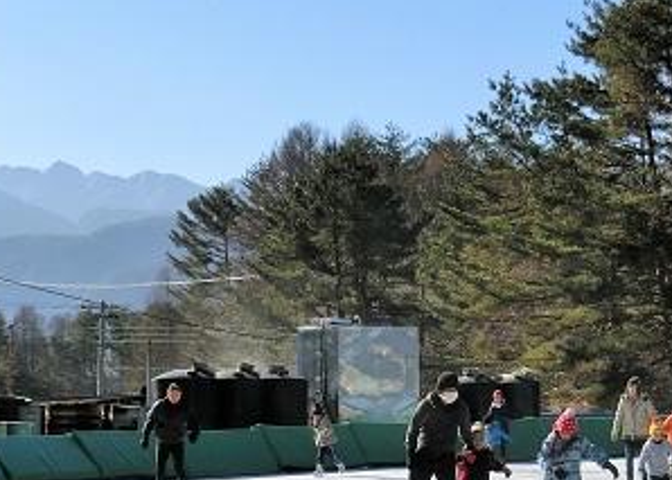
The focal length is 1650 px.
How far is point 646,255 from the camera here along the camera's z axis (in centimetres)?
6509

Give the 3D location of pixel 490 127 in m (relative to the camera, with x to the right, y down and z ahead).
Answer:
(7.20, -5.26, 76.68)

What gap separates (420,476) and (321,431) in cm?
1747

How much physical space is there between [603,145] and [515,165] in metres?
9.07

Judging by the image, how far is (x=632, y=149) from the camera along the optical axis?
64.4m

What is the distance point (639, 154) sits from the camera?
64.6m

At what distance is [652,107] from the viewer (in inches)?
2506

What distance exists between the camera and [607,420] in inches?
1747

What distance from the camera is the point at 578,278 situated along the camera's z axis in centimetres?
6515

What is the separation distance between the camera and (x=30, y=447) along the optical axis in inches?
1223

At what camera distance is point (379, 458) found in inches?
1559

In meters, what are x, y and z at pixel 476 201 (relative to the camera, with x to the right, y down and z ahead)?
(6.47, -1.77, 75.58)

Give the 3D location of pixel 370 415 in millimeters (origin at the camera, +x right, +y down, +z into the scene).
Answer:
(981, 4932, 46198)

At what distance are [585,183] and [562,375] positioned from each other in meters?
7.75

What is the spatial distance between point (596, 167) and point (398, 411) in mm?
22132

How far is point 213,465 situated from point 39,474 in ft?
15.5

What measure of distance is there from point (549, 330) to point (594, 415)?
2033 centimetres

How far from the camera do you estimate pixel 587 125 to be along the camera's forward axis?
217ft
